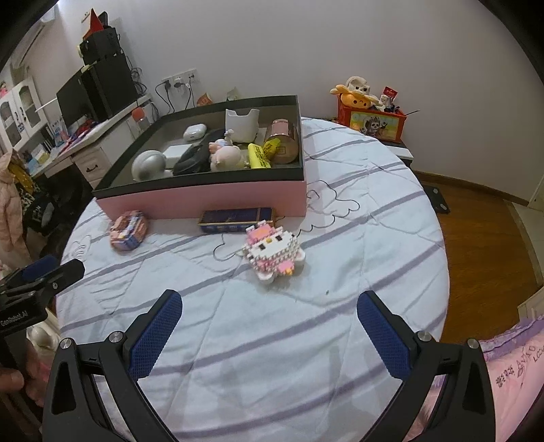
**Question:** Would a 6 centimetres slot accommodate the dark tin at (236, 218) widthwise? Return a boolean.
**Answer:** true

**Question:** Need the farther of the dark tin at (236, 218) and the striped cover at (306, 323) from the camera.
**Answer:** the dark tin

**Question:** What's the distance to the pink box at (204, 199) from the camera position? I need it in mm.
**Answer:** ~209 millimetres

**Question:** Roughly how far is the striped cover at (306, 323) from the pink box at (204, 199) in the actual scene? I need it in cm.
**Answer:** ~15.3 centimetres

